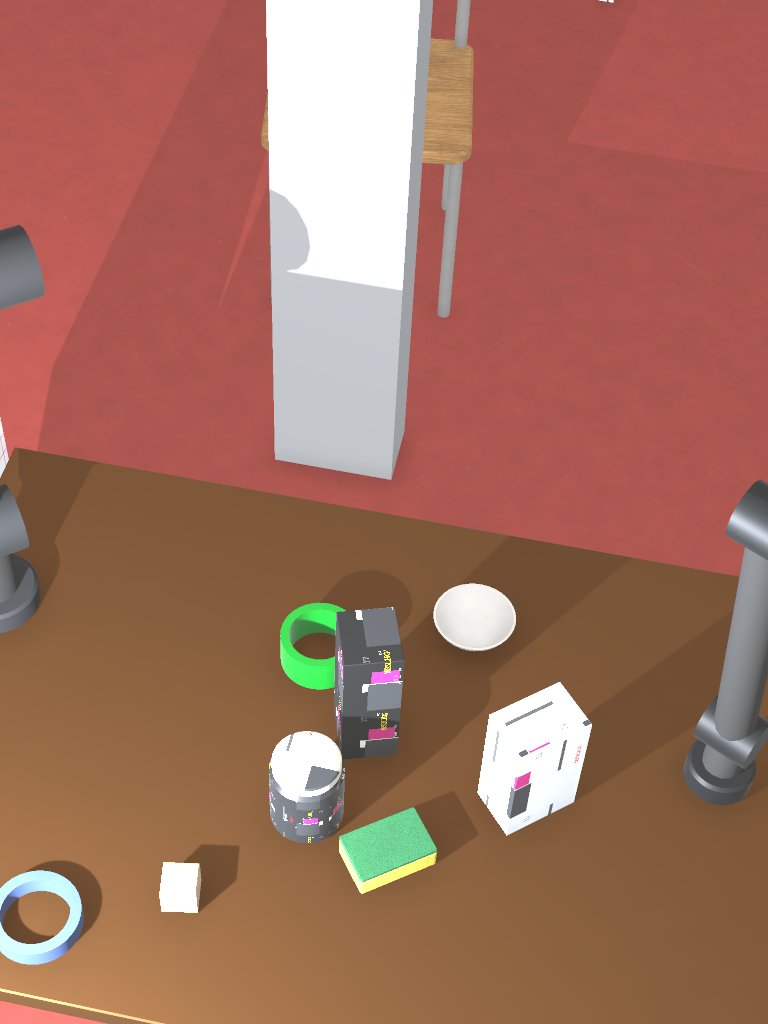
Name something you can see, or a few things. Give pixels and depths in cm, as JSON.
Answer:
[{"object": "bowl", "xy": [474, 617], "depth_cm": 212.4}, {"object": "box", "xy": [533, 757], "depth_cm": 181.4}]

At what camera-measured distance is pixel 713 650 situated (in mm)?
2109

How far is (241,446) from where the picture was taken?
11.529ft

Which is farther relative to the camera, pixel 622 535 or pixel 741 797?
pixel 622 535

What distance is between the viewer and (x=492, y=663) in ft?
6.836

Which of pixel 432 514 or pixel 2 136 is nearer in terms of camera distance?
pixel 432 514

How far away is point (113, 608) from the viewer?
6.947 ft

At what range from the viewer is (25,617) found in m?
2.087

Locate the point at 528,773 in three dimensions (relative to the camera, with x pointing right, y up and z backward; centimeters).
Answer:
(15.9, -28.8, -183.6)

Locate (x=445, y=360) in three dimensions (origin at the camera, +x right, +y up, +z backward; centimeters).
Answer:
(13.7, 33.7, -370.5)

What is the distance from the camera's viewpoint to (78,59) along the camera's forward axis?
439.3cm

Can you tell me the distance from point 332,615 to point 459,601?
0.562ft

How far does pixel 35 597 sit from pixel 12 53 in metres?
2.713

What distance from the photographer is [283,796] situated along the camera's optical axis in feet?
6.038

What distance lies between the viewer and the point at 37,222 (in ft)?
12.991

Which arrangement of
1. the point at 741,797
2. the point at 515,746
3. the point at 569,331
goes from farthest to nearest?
the point at 569,331, the point at 741,797, the point at 515,746

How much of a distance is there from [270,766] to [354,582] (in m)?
0.366

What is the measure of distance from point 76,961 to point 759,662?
2.617ft
